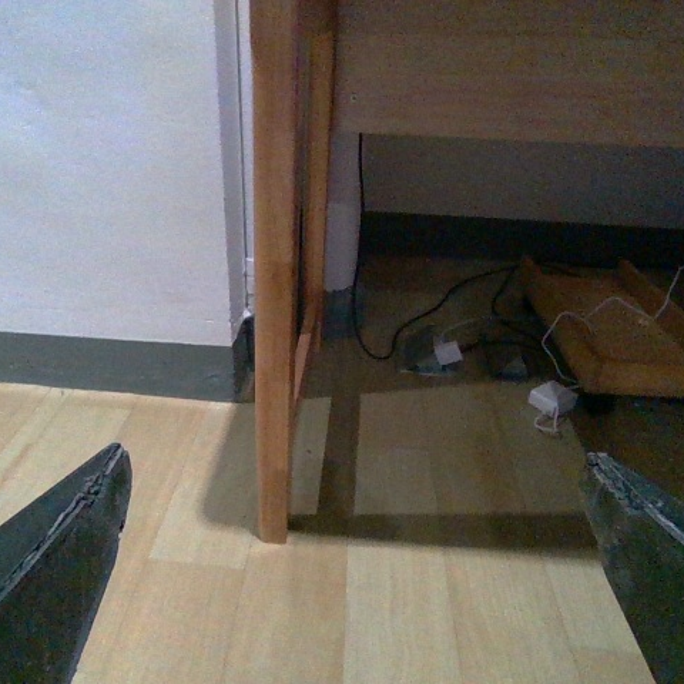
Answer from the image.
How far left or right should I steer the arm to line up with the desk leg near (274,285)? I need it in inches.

left: 1.4 in

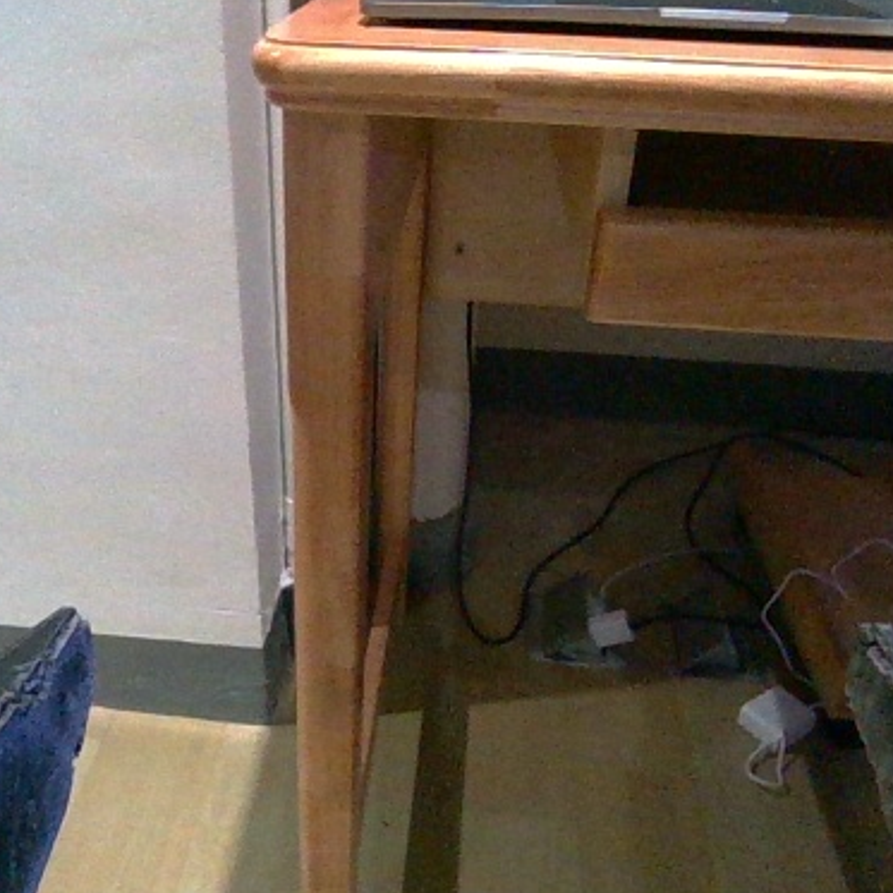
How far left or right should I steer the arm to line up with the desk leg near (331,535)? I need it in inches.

left: 1.4 in

